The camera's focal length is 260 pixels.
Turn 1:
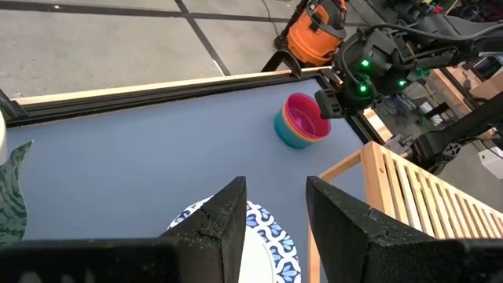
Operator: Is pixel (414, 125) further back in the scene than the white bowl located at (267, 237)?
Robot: yes
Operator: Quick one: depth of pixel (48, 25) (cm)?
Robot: 144.5 centimetres
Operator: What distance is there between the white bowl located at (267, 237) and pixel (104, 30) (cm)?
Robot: 181.6 centimetres
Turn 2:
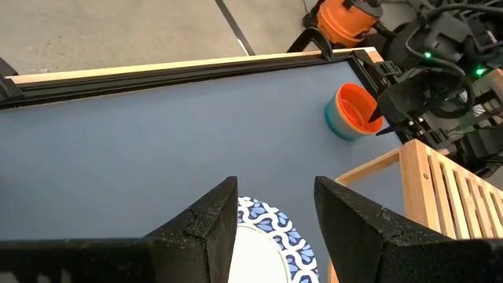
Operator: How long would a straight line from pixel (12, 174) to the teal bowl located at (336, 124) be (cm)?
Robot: 51.1 centimetres
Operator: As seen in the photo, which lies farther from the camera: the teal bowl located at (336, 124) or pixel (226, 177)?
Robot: the teal bowl located at (336, 124)
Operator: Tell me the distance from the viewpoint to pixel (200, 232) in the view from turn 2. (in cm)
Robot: 6.1 centimetres
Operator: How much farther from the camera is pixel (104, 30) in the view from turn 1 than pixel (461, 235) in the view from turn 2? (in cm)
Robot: 132.3 centimetres
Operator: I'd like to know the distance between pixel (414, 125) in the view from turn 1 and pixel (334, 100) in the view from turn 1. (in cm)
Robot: 269.2 centimetres
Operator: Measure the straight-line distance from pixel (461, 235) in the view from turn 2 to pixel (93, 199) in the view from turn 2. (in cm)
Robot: 44.3 centimetres
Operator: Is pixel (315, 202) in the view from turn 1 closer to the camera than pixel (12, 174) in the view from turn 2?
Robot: yes
